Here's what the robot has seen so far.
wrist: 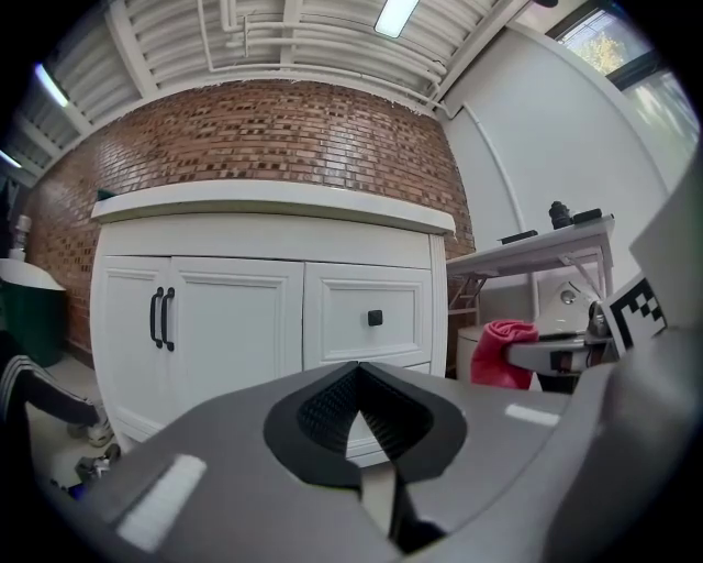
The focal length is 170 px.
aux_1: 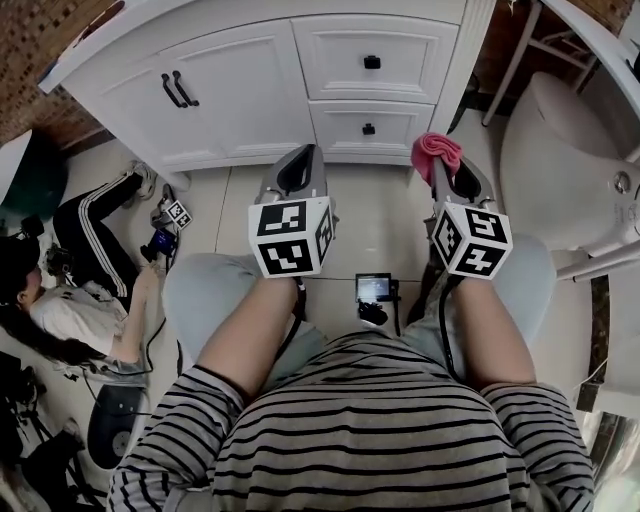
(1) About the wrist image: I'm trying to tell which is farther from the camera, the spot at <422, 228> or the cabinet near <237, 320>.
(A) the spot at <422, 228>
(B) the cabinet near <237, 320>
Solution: A
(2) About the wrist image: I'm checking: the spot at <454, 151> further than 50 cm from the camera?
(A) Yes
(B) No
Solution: A
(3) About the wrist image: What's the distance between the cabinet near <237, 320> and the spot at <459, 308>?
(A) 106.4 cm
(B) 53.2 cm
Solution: A
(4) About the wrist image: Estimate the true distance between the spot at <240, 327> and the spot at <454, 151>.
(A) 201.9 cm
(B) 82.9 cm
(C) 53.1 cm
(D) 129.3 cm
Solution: A
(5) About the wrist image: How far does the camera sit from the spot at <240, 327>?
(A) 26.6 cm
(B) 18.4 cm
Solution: A
